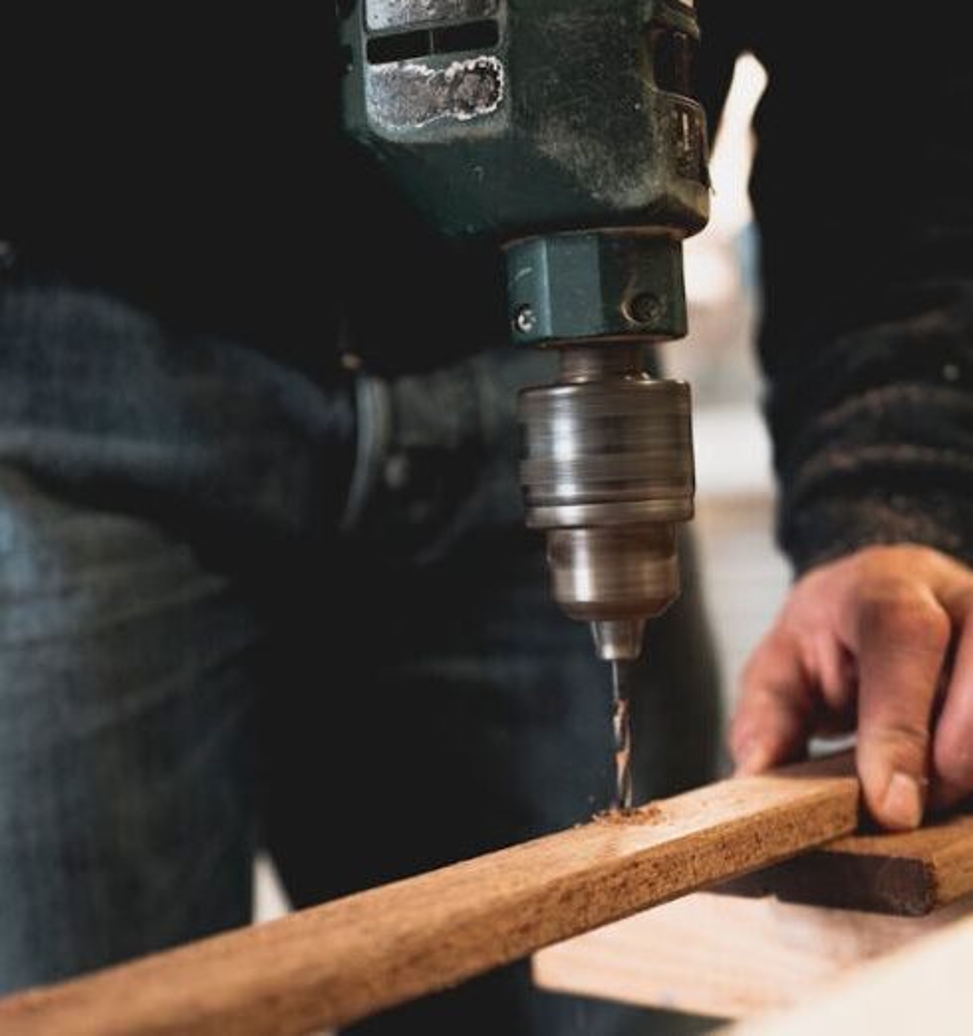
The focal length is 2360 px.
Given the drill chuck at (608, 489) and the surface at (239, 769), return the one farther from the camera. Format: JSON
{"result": "surface at (239, 769)"}
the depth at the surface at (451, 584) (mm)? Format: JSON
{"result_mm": 774}
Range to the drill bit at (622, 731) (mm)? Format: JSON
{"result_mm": 613}
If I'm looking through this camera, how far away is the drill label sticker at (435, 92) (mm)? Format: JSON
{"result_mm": 552}
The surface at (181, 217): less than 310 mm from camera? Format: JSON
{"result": false}
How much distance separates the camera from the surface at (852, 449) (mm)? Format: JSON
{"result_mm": 727}
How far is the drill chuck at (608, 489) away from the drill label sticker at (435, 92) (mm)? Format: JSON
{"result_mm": 101}
